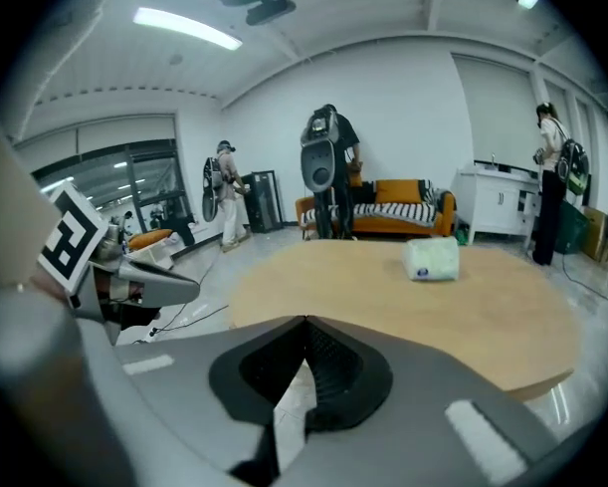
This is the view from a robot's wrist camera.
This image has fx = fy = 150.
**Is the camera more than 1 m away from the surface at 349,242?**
No.

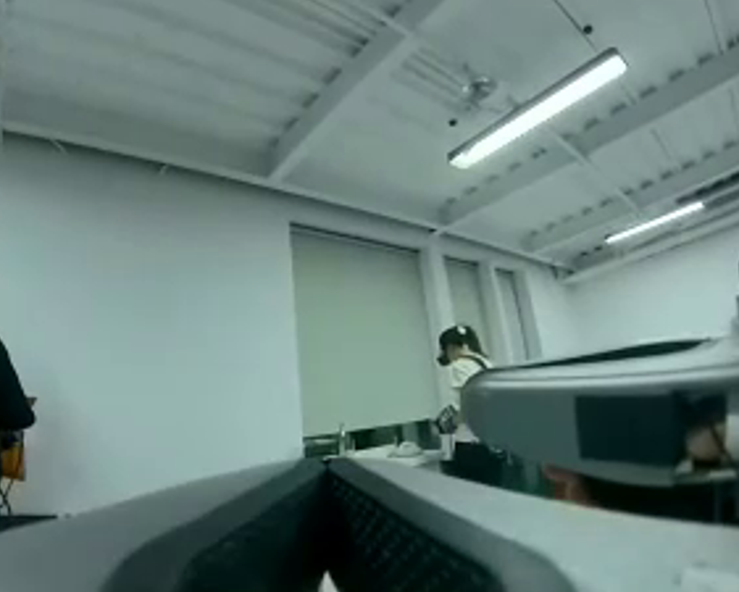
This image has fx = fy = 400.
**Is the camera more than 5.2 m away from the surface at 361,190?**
No.

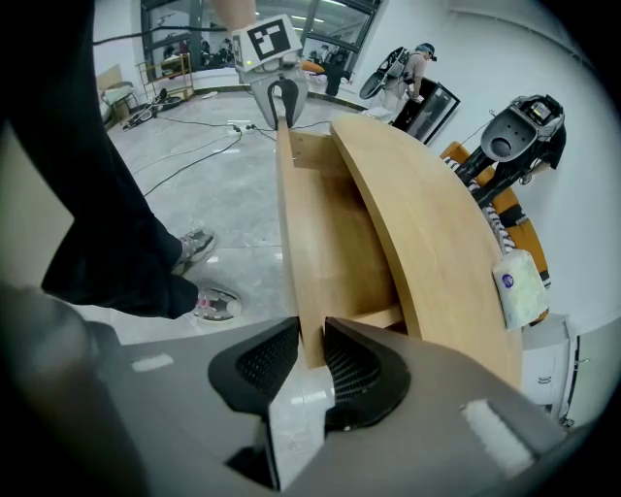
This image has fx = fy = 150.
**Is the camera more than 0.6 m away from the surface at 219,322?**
No.

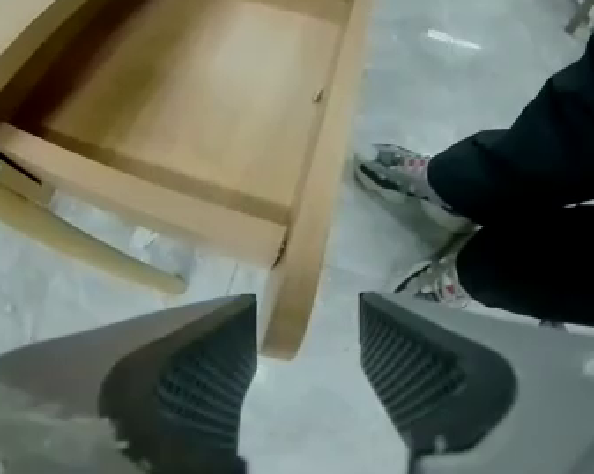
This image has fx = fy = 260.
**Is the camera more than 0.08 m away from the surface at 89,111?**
Yes.

